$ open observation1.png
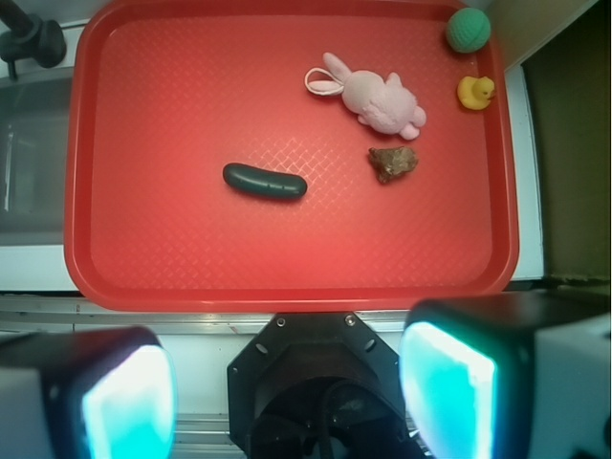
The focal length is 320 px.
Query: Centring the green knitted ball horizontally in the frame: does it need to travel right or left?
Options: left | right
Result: left
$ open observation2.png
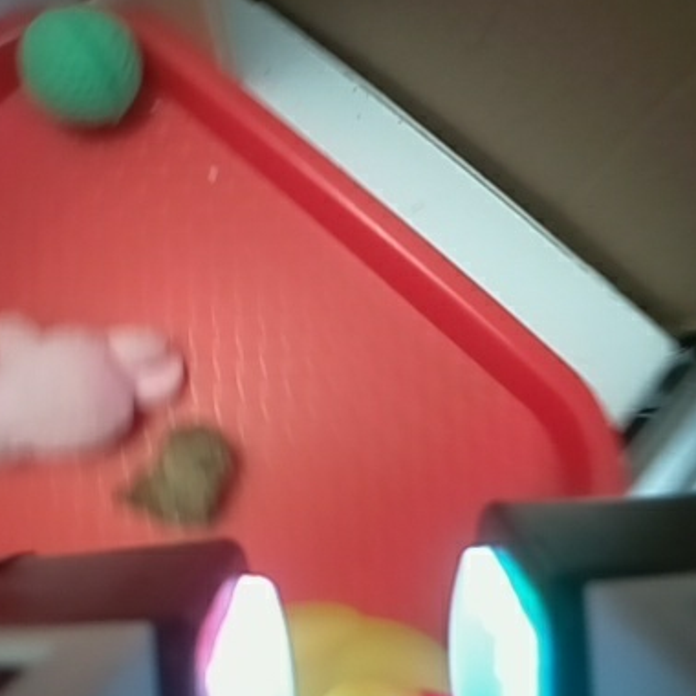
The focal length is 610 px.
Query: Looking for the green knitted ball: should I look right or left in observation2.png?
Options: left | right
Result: left
